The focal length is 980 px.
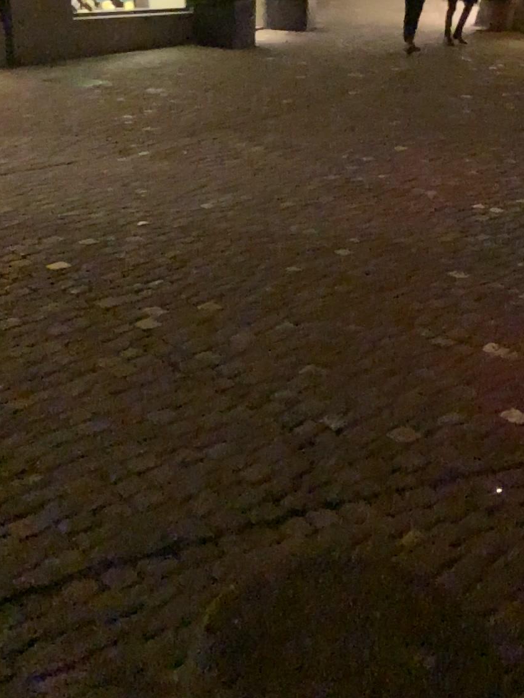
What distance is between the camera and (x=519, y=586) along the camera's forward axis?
2.35 m

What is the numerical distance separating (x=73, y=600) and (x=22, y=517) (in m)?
0.40

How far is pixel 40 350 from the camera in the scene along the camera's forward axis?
3608mm

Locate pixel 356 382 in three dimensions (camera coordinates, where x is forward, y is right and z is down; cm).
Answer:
(343, 33, 12)

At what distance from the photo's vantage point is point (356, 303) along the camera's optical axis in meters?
4.12

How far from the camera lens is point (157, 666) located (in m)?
2.10

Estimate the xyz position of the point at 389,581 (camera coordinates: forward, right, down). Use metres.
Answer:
(1.70, 0.22, 0.40)

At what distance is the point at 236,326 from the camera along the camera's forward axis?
152 inches

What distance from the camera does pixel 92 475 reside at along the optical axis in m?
2.83

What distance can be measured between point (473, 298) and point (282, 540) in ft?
6.49

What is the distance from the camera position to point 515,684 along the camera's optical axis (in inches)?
78.6

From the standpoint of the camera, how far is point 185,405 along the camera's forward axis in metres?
3.24

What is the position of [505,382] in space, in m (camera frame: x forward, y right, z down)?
(3.45, 0.86, 0.12)

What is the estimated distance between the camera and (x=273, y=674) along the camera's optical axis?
1.48 m
